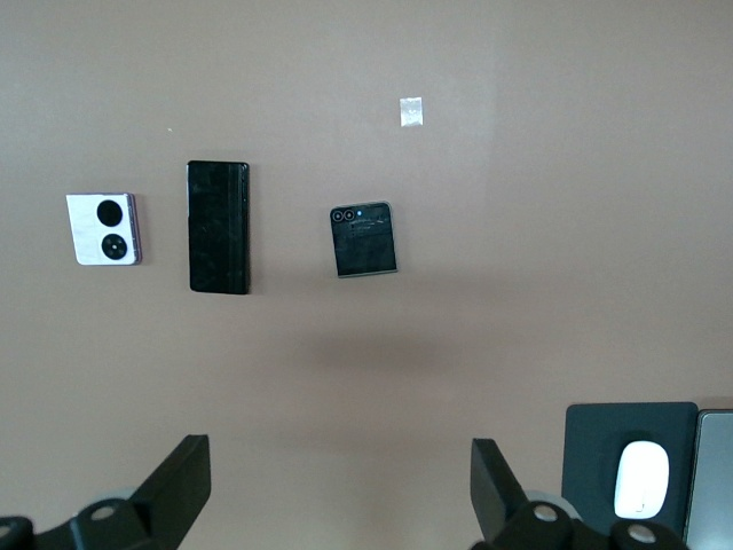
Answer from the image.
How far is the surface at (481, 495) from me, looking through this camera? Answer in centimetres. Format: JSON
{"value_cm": 13.5}

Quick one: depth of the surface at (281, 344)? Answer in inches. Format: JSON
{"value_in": 21.9}

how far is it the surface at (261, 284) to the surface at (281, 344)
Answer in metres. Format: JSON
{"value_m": 0.079}

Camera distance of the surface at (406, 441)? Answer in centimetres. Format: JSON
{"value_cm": 57.5}

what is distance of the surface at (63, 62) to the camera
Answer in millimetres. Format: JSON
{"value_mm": 496}

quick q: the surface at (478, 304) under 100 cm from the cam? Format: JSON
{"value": true}

